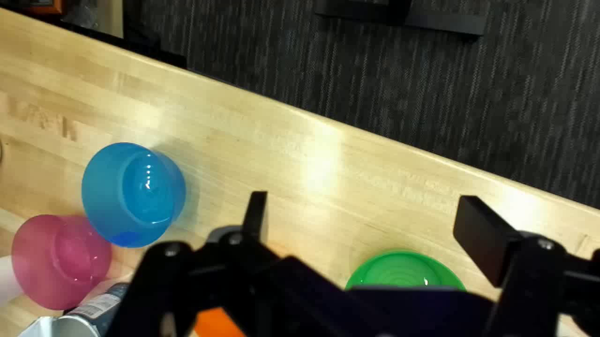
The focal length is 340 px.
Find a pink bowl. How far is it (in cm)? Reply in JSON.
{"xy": [61, 252], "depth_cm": 45.6}
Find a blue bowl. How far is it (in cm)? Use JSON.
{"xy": [134, 184], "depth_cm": 43.4}
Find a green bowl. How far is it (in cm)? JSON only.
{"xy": [401, 268], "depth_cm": 37.2}
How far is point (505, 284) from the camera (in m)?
0.089
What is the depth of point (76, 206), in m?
0.460
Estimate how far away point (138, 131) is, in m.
0.425
